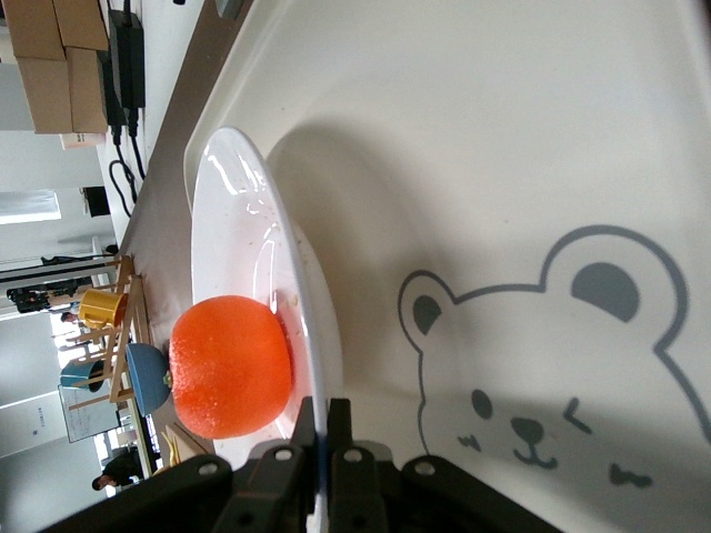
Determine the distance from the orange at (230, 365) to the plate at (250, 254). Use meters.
About 0.077 m, straight-line.
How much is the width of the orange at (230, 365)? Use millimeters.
Approximately 56 mm.
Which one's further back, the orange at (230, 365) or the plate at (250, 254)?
Probably the plate.
